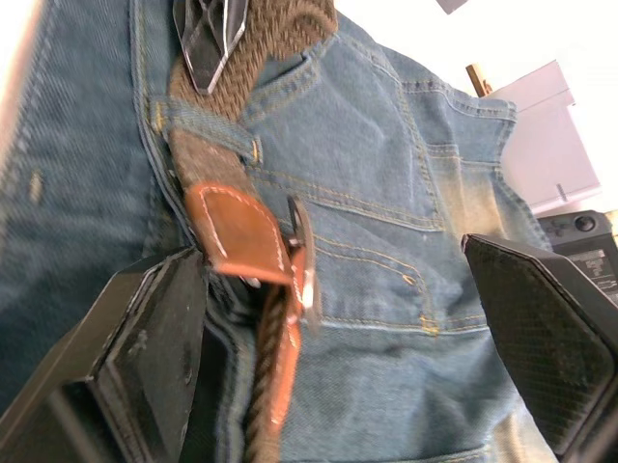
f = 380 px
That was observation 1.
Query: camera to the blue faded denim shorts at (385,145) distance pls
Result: 28.1cm or so.
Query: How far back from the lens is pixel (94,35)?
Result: Roughly 12.1cm.
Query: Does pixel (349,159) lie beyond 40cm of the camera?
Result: no
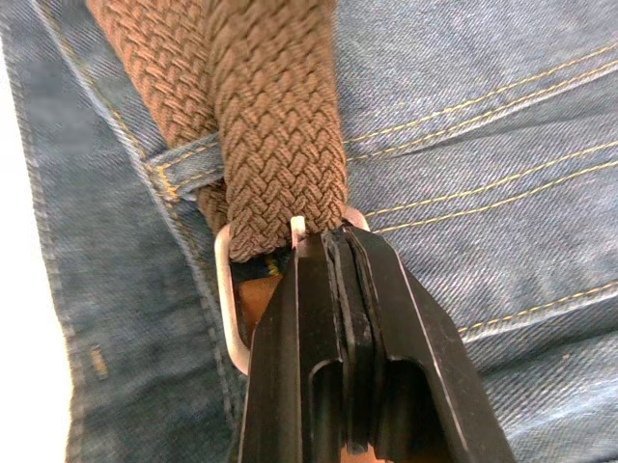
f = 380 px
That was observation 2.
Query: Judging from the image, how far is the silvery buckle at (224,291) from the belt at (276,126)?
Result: The distance is about 4.0cm.
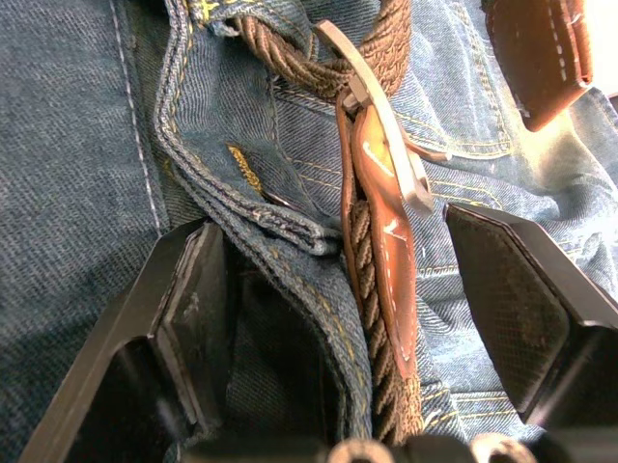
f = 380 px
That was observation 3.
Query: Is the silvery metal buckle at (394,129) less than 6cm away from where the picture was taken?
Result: no
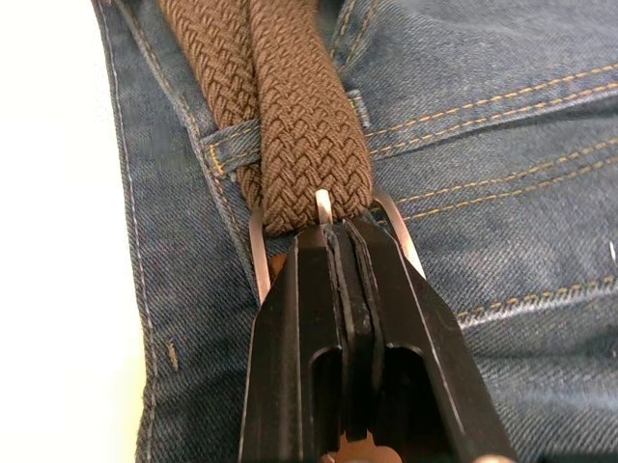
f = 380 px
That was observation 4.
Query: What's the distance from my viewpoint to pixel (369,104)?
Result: Looks like 12.0cm.
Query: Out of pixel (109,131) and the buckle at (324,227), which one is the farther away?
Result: Pixel (109,131), by depth.
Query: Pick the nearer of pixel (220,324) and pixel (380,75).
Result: Pixel (220,324), by the look of it.
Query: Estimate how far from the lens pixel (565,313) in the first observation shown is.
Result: About 6.5cm.
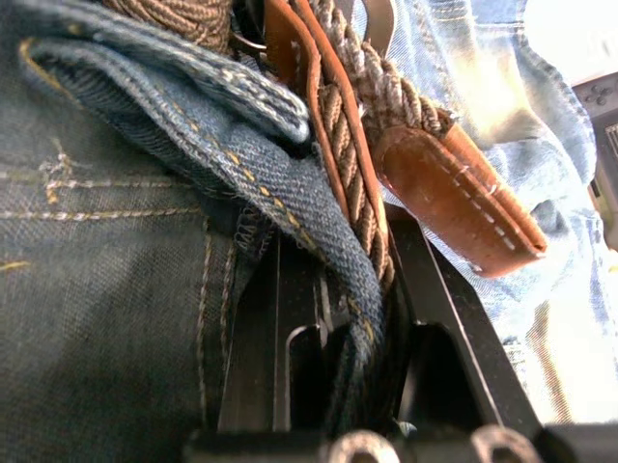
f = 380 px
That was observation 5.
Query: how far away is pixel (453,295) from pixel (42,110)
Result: About 8.5cm.
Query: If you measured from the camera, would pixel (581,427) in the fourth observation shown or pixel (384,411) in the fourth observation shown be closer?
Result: Closer: pixel (384,411) in the fourth observation shown
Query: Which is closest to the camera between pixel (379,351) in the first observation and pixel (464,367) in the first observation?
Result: Pixel (379,351) in the first observation, by the look of it.
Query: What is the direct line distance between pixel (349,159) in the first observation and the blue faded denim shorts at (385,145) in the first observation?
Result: Estimated: 6.0cm.
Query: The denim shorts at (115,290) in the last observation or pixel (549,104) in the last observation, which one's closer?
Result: Looks like the denim shorts at (115,290) in the last observation.
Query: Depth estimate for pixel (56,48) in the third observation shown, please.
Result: Looks like 8.8cm.
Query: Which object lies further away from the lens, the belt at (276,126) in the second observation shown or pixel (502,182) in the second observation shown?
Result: My answer is pixel (502,182) in the second observation shown.
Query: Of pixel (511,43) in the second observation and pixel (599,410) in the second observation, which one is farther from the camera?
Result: The farther one is pixel (511,43) in the second observation.
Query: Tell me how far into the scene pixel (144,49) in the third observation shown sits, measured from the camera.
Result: Depth: 9.8cm.
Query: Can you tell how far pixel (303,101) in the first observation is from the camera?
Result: About 21.1cm from the camera.
